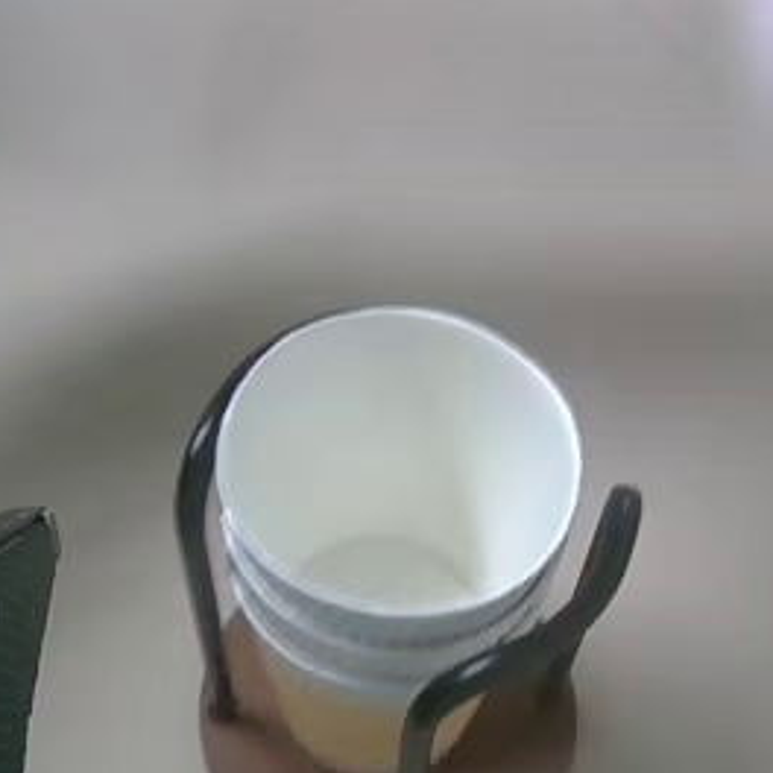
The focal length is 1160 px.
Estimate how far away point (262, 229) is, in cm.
42.8
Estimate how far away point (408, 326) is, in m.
0.236
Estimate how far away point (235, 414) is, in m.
0.229
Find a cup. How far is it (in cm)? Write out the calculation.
Pixel: (396, 449)
Opposite edges: (259, 640), (523, 354)
Size in the image = √((523 - 259)² + (640 - 354)²) = 389 px
True size ≈ 8.3 cm
Depth = focal length · true size / size in the image = 1160 · 8.3 / 389 = 24.8 cm
